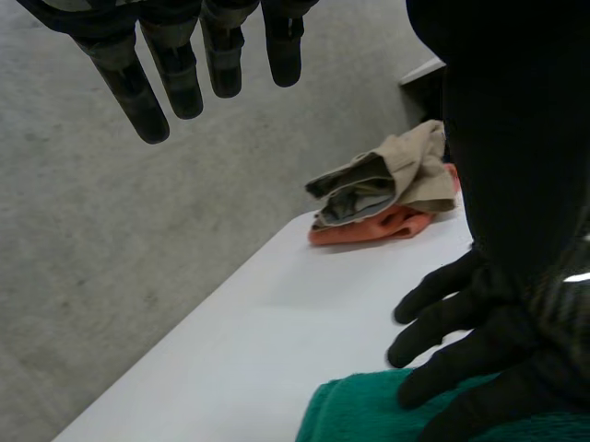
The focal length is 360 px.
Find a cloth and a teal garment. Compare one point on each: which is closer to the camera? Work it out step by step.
Cloth: at (402, 172), depth: about 49.7 cm
Teal garment: at (357, 395), depth: about 26.7 cm
Comparison: 26.7 < 49.7
Answer: teal garment
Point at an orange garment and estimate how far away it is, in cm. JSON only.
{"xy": [400, 221], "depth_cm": 54.8}
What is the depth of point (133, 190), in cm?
67.0
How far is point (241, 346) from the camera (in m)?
0.492
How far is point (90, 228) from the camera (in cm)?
60.8
